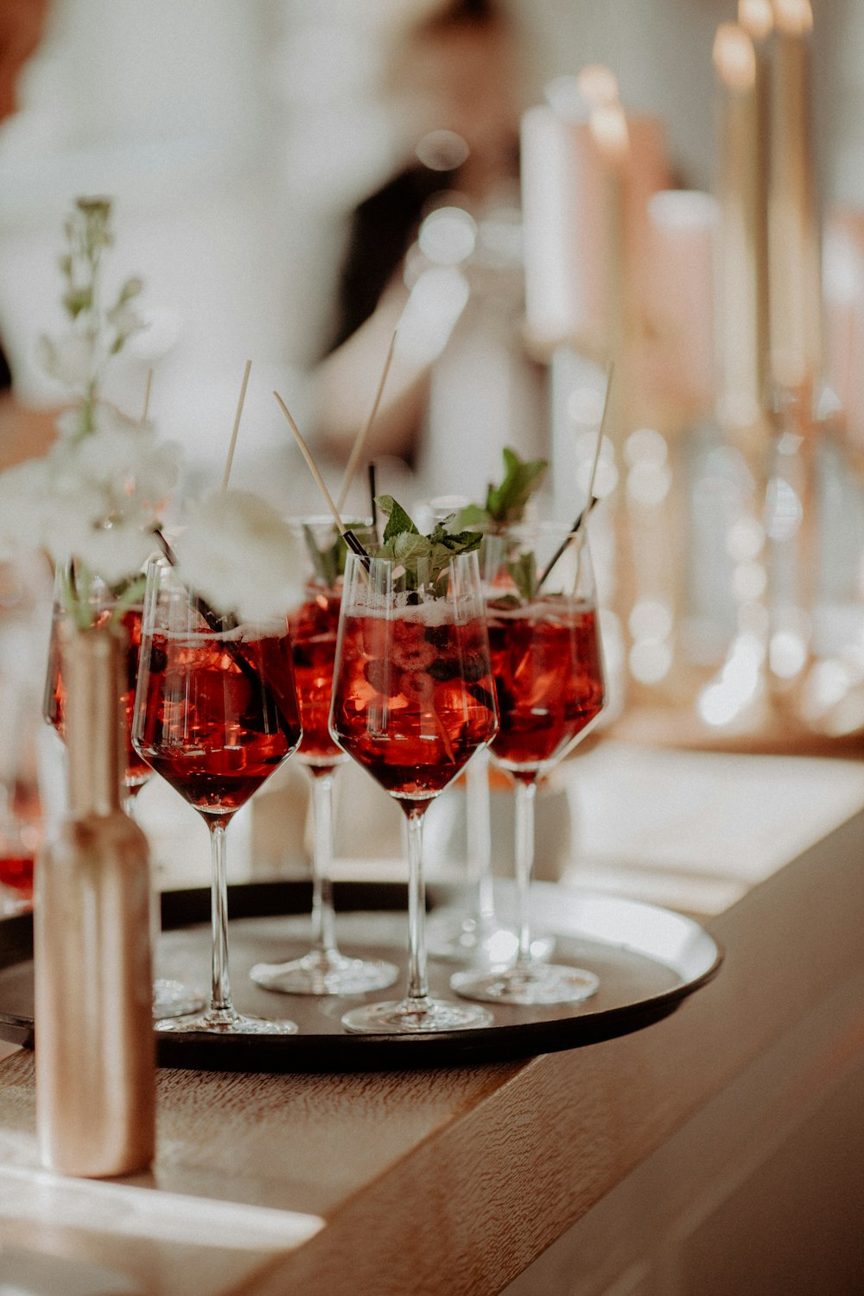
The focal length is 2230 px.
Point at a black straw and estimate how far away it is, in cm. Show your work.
Position in the image: (568, 539)
Endpoints: (537, 588), (596, 495)
Span in the image = sqrt((596 - 537)^2 + (588 - 495)^2) = 110 px
Physical span ≈ 5.4 cm
Depth = focal length * physical span / span in the image = 2230 * 5.4 / 110 = 109.5 cm
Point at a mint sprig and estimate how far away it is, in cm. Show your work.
Position in the image: (422, 547)
Endpoints: (385, 528), (470, 552)
Span in the image = sqrt((470 - 385)^2 + (552 - 528)^2) = 88 px
Physical span ≈ 3.8 cm
Depth = focal length * physical span / span in the image = 2230 * 3.8 / 88 = 96.3 cm
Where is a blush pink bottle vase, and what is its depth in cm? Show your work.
Position in the image: (96, 943)
Endpoints: (92, 629), (96, 1177)
Span in the image = sqrt((96 - 92)^2 + (1177 - 629)^2) = 548 px
Physical span ≈ 20.3 cm
Depth = focal length * physical span / span in the image = 2230 * 20.3 / 548 = 82.6 cm
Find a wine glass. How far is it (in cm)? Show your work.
Position in the image: (412, 728)
Endpoints: (412, 562), (412, 1032)
Span in the image = 1032 - 562 = 470 px
Physical span ≈ 20.5 cm
Depth = focal length * physical span / span in the image = 2230 * 20.5 / 470 = 97.3 cm
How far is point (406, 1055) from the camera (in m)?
0.937
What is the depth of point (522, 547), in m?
1.086
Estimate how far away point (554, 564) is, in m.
1.086
